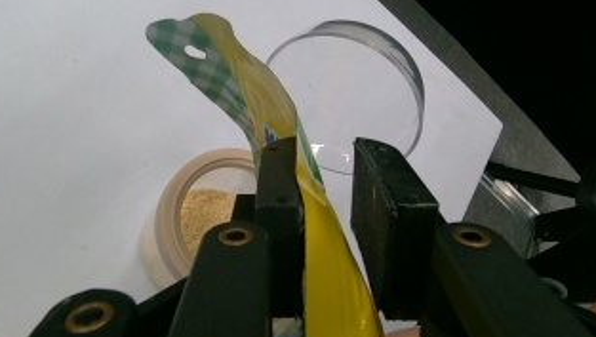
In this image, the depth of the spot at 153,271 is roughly 0.272 metres.
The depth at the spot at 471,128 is 0.453 metres.
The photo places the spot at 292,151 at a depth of 0.112 metres.
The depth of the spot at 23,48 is 0.279 metres.
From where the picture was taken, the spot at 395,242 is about 0.080 metres away.
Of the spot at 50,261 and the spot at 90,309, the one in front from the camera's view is the spot at 90,309.
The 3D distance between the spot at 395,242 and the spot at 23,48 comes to 0.304 metres.
